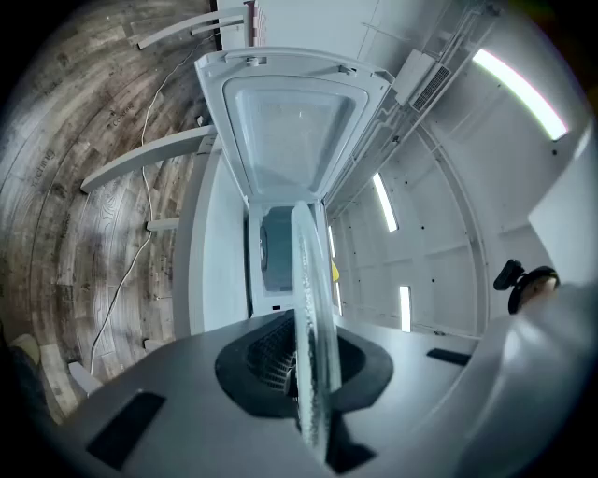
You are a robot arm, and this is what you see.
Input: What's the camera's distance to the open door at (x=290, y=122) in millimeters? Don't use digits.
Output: One hundred ninety-two millimetres.
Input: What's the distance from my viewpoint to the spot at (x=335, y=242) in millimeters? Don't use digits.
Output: Four thousand two hundred twenty millimetres.
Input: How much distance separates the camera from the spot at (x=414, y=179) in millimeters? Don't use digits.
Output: Two thousand ninety-eight millimetres.
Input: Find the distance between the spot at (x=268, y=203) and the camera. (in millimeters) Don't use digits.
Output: Four hundred thirty millimetres.
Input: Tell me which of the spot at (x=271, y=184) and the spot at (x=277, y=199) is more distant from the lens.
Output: The spot at (x=277, y=199).
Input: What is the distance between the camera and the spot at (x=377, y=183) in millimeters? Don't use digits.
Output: Two thousand eight hundred fifty millimetres.
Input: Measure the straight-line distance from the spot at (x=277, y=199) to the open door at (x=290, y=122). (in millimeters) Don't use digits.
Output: Two hundred forty-four millimetres.
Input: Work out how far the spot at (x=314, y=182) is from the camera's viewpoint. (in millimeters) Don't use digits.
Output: Three hundred fifty-six millimetres.
